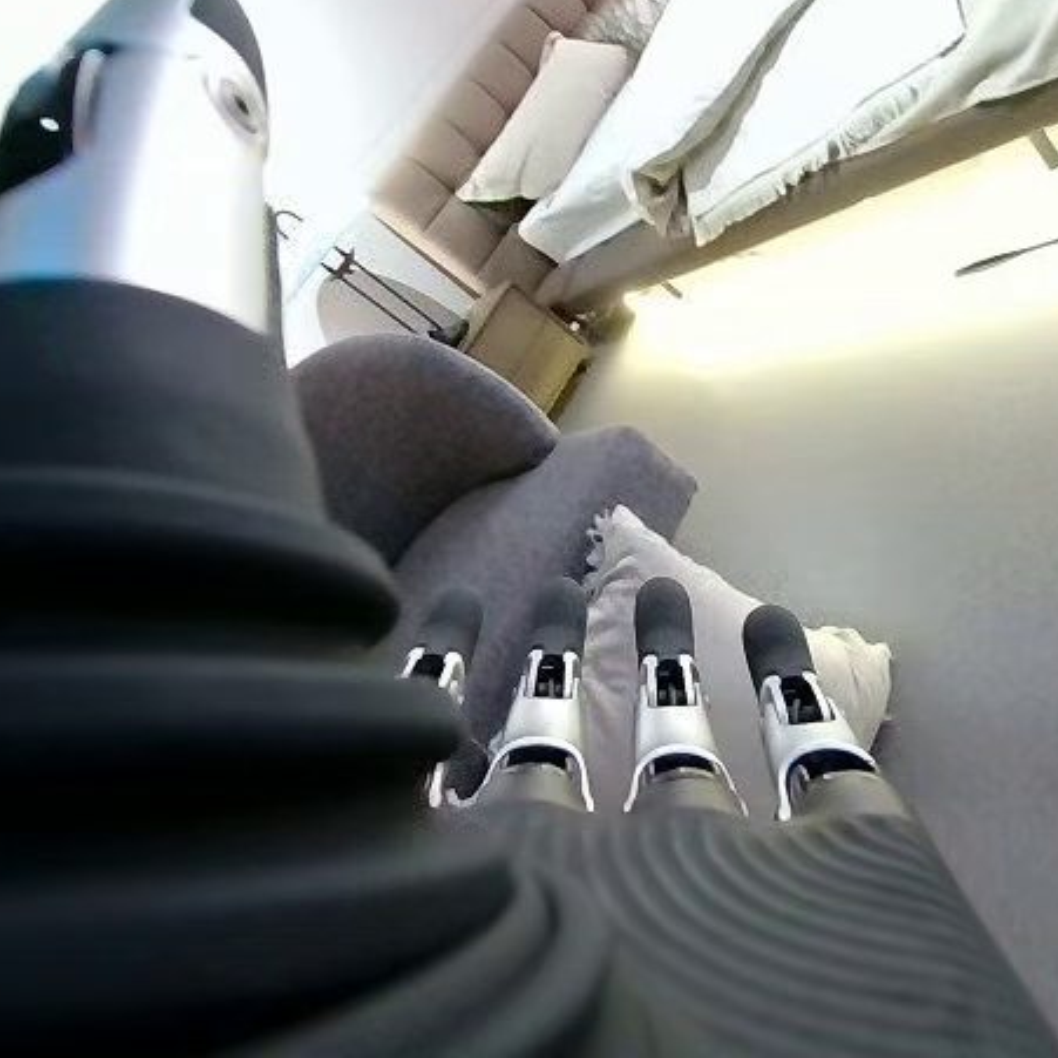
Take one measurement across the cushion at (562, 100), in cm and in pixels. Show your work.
Real size ≈ 61.5 cm
Endpoints: (503, 200), (597, 43)
Size in pixels = sqrt((597 - 503)^2 + (200 - 43)^2) = 183 px
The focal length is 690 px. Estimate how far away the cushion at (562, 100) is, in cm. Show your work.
Distance from the camera = focal length * real size / size in pixels = 690 * 61.5 / 183 = 231.9 cm
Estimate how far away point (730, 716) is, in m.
0.707
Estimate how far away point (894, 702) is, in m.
0.791
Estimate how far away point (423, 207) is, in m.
2.290
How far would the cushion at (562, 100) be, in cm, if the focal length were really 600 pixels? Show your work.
Distance from the camera = focal length * real size / size in pixels = 600 * 61.5 / 183 = 201.6 cm
